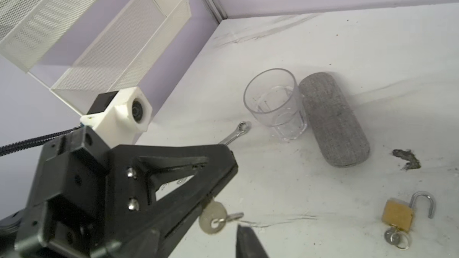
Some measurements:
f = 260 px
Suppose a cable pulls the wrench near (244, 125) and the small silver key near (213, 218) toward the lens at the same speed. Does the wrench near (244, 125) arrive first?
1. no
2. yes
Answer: 1
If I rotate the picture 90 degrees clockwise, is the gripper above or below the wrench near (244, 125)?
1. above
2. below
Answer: 1
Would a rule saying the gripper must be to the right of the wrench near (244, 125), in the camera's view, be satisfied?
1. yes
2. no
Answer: 2
